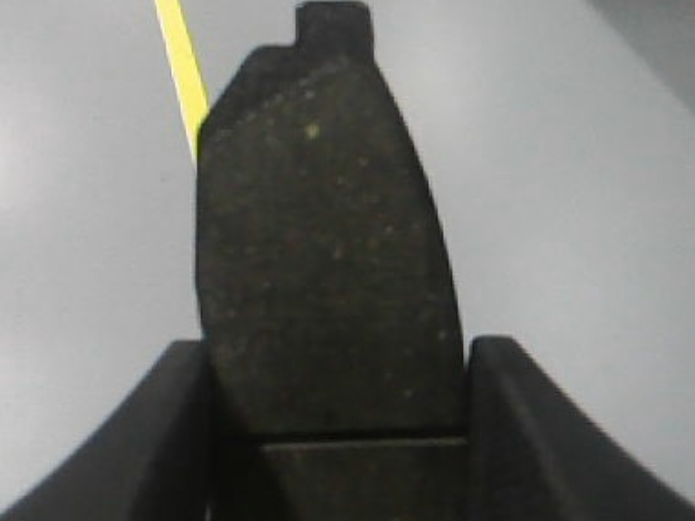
- Judging by depth only, is the spot at x=584, y=447 nearer to the viewer than the spot at x=469, y=505?
- yes
- Estimate depth: the spot at x=688, y=337. Reply in plain English.
- 1.45 m from the camera.
- Does the spot at x=86, y=516 or the spot at x=582, y=61 sit farther from the camera? Reply in plain English.
- That would be the spot at x=582, y=61.
